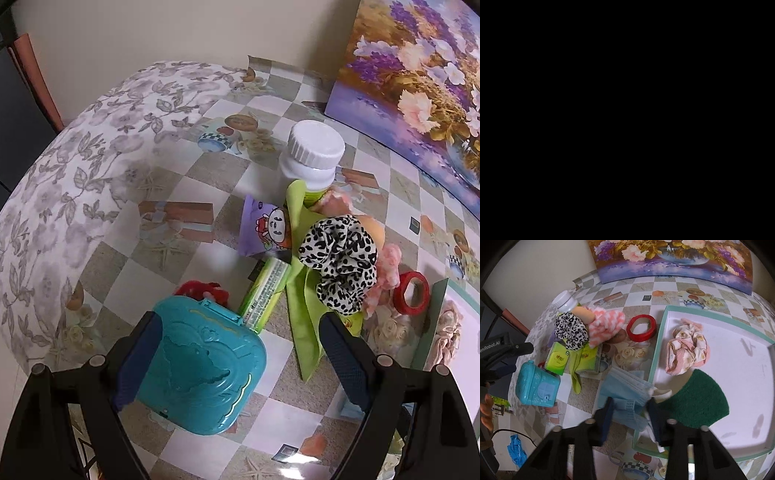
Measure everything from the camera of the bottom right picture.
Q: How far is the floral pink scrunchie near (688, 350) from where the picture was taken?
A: roughly 13.6 centimetres
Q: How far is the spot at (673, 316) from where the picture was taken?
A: roughly 18.4 centimetres
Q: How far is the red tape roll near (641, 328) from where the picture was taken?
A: roughly 20.7 centimetres
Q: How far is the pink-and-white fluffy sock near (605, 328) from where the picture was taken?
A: roughly 18.4 centimetres
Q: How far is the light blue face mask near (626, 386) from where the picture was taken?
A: roughly 12.8 centimetres
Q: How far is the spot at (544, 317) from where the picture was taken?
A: roughly 42.7 centimetres
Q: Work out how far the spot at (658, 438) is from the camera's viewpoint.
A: roughly 6.8 centimetres
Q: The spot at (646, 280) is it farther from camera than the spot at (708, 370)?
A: yes
